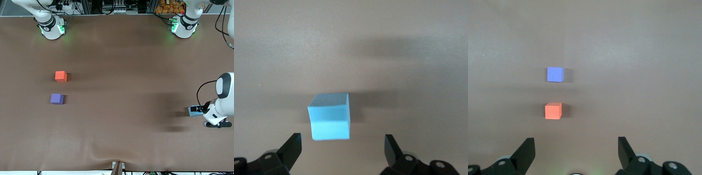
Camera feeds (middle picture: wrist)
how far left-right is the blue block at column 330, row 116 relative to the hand left by 2.3 cm
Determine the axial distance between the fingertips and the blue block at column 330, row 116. 5.0 cm
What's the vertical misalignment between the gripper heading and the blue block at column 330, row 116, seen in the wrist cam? up by 1.7 cm
